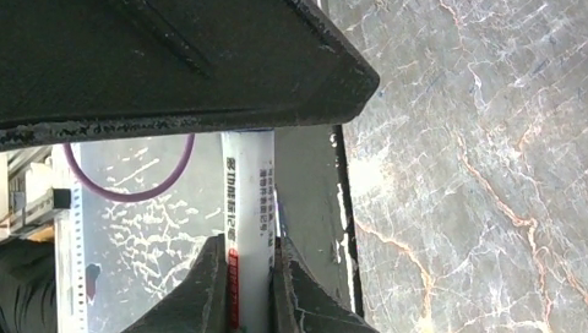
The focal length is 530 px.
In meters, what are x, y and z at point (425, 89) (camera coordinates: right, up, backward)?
(0.074, 0.043, -0.307)

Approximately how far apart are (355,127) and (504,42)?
103 mm

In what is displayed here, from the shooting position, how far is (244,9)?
98 mm

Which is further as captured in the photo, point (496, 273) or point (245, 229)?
point (496, 273)

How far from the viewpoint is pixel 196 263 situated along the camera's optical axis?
0.386ft

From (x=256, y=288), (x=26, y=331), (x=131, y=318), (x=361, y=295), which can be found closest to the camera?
(x=256, y=288)

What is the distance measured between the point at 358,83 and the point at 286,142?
0.280 meters

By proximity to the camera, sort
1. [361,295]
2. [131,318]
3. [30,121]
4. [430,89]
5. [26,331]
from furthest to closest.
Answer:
[26,331], [131,318], [361,295], [430,89], [30,121]

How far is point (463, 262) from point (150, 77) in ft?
0.757

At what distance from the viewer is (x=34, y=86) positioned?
0.283ft

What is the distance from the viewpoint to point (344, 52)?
10.8 cm

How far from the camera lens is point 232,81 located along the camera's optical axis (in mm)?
100

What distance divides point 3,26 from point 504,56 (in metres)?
0.246

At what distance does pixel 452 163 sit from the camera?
0.956 feet

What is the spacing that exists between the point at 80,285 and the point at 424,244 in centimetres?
53.4

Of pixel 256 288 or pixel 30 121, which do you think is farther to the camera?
pixel 256 288

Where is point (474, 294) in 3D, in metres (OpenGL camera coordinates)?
(0.093, -0.066, -0.277)

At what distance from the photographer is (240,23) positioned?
9.8cm

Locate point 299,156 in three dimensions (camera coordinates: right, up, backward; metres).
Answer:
(0.003, 0.007, -0.379)

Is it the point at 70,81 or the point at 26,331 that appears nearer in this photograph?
the point at 70,81

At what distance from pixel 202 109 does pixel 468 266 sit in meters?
0.221

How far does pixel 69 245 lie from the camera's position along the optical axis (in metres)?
0.719

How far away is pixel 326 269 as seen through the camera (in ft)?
1.169
